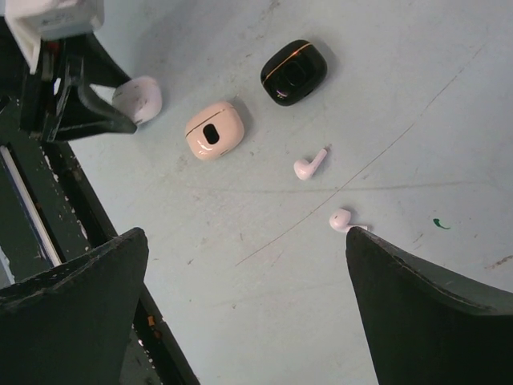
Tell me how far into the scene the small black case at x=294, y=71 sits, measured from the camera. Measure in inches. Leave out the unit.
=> 11.2
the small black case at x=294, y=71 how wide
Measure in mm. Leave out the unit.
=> 52
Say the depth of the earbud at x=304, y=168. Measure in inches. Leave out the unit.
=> 11.3
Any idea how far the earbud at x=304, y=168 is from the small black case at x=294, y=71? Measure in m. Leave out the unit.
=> 0.079
